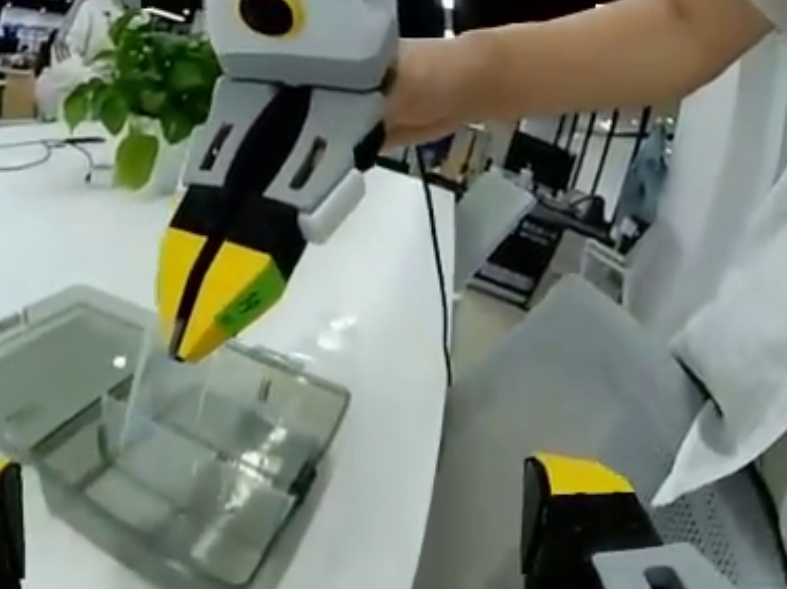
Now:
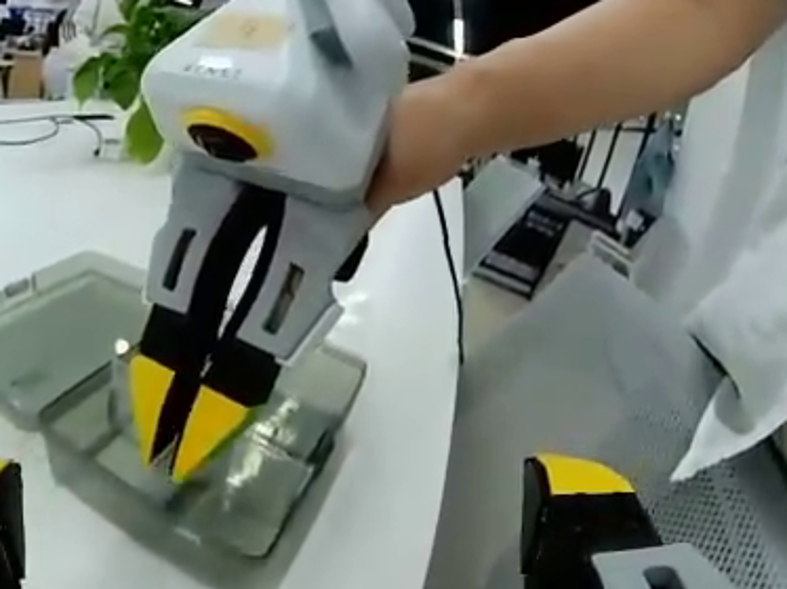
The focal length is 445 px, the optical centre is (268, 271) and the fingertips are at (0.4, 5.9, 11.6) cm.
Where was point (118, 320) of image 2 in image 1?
[108, 352]
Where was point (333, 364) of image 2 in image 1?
[318, 393]
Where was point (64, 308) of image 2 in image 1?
[55, 341]
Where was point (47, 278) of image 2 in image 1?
[39, 312]
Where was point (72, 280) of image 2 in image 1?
[63, 314]
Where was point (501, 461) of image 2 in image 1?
[486, 484]
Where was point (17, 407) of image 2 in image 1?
[11, 441]
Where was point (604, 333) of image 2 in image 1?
[591, 353]
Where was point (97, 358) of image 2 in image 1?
[87, 394]
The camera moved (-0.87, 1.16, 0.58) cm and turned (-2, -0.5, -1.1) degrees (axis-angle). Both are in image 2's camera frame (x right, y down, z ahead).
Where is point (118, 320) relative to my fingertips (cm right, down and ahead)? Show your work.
In image 1: (108, 352)
Lens distortion: too large to triangulate
Depth by eye ≈ 28.4 cm
Right of the camera ≈ -10.0 cm
Down from the camera ≈ 3.3 cm
Offset = (right, down, depth) - fingertips = (-10.0, 3.3, 28.4) - (0.4, 5.9, 11.6) = (-10.4, -2.6, 16.8) cm
Between the fingers? no
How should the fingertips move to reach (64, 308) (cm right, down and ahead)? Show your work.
In image 1: (55, 341)
Lens distortion: too large to triangulate
Depth by eye ≈ 28.1 cm
Right of the camera ≈ -14.0 cm
Down from the camera ≈ 2.5 cm
Offset = (right, down, depth) - fingertips = (-14.0, 2.5, 28.1) - (0.4, 5.9, 11.6) = (-14.4, -3.4, 16.5) cm
Between the fingers? no
